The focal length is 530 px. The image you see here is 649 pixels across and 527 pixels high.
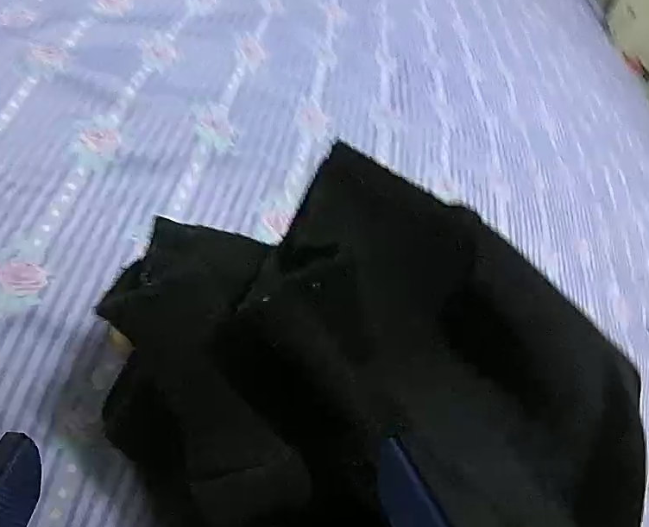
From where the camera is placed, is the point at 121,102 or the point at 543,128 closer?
the point at 121,102

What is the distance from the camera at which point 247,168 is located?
0.28m

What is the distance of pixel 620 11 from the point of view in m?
1.98

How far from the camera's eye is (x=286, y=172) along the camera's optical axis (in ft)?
0.96

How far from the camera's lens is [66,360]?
0.600 ft

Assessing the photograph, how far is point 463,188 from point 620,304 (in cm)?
19.5

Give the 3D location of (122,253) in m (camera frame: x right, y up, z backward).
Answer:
(-0.088, 0.005, -0.218)

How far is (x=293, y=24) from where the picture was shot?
15.62 inches

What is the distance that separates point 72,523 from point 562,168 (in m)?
0.51

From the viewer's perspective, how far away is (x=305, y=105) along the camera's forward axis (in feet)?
1.11

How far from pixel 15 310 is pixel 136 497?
8.8 cm

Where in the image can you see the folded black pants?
(371, 405)

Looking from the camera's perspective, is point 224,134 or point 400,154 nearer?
point 224,134

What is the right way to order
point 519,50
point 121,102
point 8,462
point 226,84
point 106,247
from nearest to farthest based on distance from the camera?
point 8,462 < point 106,247 < point 121,102 < point 226,84 < point 519,50

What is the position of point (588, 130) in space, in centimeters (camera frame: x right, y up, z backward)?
(35.9, 17.7, -62.7)

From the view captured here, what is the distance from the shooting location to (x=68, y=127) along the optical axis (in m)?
0.24

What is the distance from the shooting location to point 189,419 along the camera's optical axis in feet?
0.43

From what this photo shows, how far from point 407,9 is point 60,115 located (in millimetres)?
426
